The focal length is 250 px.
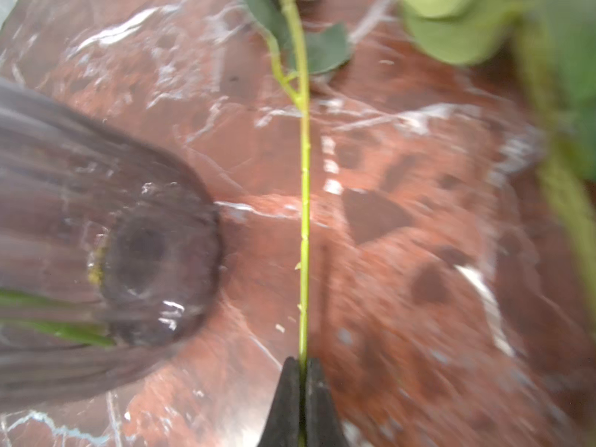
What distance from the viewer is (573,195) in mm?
84

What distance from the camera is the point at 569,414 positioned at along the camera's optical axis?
0.242 ft

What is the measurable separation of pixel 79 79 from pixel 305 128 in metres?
0.212

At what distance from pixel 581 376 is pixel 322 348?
80 millimetres

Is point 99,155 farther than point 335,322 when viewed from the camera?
No

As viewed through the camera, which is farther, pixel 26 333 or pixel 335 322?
pixel 335 322

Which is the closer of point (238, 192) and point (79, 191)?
point (79, 191)

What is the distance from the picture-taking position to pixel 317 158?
0.120 meters

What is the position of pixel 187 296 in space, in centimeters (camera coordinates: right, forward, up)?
(-4.4, 10.2, -2.8)

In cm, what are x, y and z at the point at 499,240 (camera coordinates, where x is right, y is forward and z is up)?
(7.2, 8.9, -0.6)

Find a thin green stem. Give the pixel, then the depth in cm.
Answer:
(303, 216), 11.3 cm

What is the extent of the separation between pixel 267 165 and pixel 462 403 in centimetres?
11.8

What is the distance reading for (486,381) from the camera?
0.267 ft

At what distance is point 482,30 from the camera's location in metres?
0.088

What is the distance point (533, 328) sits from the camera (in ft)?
0.265

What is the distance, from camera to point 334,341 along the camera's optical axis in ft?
0.324

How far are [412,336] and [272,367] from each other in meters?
0.056

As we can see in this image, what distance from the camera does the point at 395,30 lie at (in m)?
0.123
